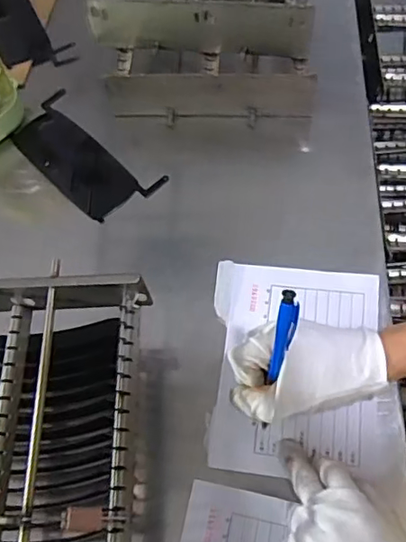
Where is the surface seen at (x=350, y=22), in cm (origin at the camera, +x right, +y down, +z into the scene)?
(16.8, -28.1, 62.5)

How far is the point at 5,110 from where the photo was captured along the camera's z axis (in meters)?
0.565

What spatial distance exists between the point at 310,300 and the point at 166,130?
24.5 centimetres

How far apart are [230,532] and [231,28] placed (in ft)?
1.412

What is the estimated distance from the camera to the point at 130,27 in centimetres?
53.0

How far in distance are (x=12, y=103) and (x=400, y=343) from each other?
1.436 ft

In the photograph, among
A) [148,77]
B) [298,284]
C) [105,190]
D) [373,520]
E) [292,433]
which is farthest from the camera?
[105,190]

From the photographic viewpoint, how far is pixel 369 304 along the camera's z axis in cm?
47.6

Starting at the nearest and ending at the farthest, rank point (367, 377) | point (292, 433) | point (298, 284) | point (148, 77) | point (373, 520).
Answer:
point (373, 520) < point (367, 377) < point (292, 433) < point (298, 284) < point (148, 77)

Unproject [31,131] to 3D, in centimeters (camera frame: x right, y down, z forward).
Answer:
(-18.8, -15.3, 61.1)

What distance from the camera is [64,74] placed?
0.629 metres

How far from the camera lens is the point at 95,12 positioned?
518 millimetres

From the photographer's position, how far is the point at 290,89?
21.46 inches

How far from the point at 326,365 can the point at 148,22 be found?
35.4 centimetres

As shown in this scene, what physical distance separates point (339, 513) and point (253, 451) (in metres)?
0.095

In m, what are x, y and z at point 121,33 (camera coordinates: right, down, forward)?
(-0.080, -0.231, 0.540)

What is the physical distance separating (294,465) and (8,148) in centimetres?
43.5

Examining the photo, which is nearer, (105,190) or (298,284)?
(298,284)

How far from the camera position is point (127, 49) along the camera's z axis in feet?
1.816

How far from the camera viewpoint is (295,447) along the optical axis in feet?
1.357

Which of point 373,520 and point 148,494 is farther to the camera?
point 148,494

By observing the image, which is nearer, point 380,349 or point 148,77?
point 380,349

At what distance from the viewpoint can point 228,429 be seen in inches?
17.48
